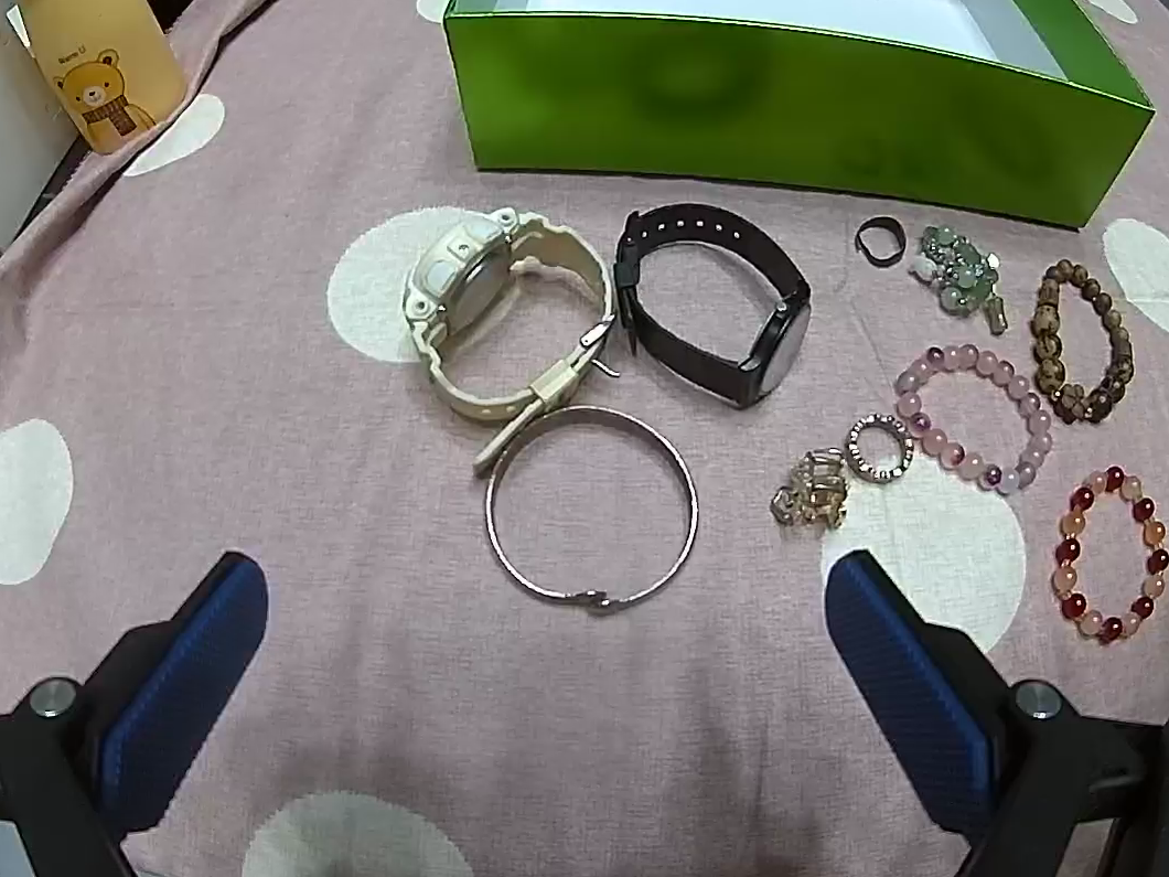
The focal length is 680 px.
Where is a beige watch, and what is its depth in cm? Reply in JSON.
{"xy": [473, 261], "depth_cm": 19.3}
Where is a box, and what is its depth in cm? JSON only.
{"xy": [644, 13], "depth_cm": 19.3}
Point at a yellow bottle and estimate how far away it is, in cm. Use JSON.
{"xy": [99, 47], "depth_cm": 25.9}
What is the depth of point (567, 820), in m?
0.145
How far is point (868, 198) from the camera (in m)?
0.243
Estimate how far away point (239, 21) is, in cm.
34.6
